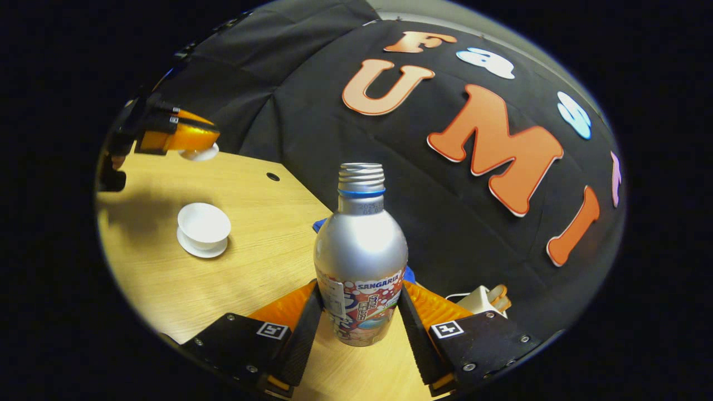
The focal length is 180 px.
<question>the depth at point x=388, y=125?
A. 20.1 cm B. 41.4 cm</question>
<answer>B.</answer>
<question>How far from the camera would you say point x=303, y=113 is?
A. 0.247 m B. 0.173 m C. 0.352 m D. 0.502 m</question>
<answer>D.</answer>
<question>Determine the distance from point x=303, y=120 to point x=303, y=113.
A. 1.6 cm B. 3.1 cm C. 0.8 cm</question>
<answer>B.</answer>
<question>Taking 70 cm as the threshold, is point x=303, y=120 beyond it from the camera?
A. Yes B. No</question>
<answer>B.</answer>
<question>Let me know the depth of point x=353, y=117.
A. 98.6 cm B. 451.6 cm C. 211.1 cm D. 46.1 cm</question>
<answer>D.</answer>
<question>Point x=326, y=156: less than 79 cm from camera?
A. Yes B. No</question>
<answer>A.</answer>
